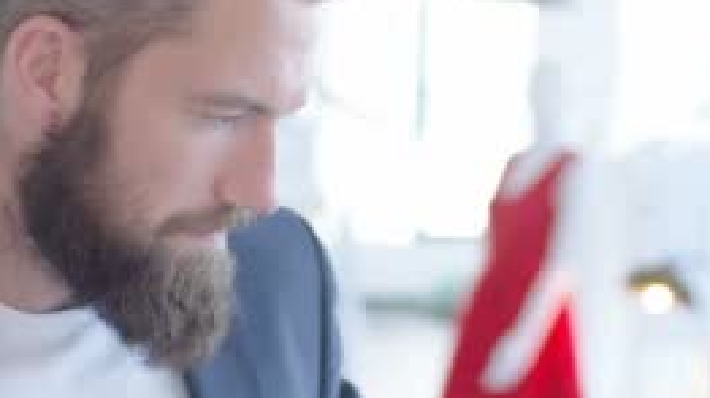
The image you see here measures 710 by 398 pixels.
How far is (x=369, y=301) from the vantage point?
13.3 m

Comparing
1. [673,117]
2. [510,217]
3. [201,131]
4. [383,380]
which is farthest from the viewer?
[673,117]

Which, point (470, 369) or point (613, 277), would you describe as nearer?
point (470, 369)

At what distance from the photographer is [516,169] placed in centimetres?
465

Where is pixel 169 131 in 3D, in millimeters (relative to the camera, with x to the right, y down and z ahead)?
(-132, -48, 1196)

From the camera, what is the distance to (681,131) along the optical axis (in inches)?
471

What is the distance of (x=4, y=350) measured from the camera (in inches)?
48.2

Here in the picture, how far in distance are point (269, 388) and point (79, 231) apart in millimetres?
234

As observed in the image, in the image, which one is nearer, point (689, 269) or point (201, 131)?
point (201, 131)

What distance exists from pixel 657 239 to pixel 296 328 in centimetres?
600

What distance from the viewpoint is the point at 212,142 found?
47.2 inches

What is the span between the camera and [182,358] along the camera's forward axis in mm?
1251

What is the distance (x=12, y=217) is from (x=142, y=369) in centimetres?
16

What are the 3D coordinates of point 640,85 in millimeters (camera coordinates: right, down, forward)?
(2181, -868, 12755)

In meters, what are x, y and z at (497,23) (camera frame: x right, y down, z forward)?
(1.13, -1.40, 13.30)

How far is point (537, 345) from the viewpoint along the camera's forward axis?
451 centimetres

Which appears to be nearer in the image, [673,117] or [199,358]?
[199,358]

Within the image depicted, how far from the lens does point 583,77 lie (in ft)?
39.4

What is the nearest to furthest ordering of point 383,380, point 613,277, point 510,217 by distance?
point 510,217, point 613,277, point 383,380

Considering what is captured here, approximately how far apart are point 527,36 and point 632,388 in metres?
5.98

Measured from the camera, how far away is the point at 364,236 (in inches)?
527

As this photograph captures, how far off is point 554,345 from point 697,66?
8.68 m

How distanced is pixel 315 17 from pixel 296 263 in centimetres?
28
